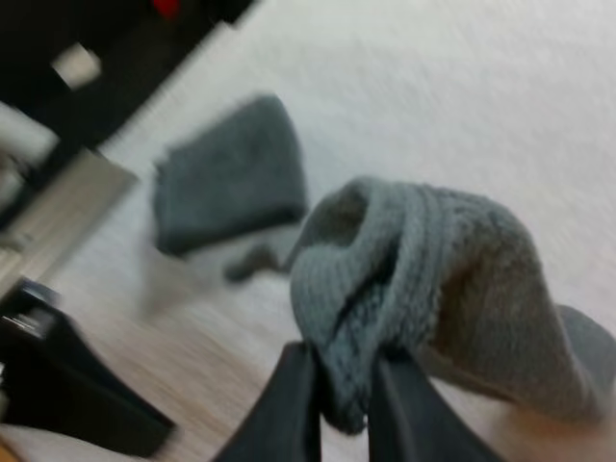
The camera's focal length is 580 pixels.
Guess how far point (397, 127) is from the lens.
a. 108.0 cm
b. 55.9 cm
b
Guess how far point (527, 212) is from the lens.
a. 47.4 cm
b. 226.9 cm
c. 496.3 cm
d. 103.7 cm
a
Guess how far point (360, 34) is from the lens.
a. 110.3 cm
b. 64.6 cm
b
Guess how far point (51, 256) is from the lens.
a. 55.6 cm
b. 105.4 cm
a
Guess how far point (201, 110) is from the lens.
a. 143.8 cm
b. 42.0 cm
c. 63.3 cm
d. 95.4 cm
c
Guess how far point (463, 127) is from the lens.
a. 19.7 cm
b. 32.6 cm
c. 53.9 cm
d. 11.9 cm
c
